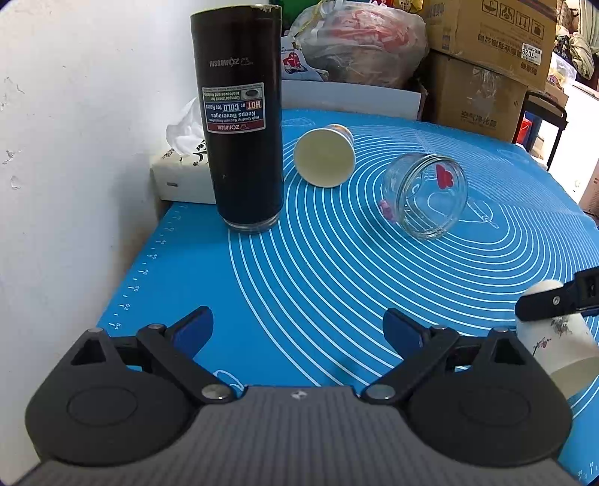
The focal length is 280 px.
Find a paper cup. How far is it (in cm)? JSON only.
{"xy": [324, 156], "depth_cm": 29.6}
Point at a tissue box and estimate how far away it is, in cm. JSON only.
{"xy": [180, 175], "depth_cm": 27.1}
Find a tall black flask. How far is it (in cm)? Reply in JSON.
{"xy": [239, 123], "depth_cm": 18.1}
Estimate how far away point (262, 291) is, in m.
0.210
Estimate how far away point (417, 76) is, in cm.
61.8
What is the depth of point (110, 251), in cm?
21.8
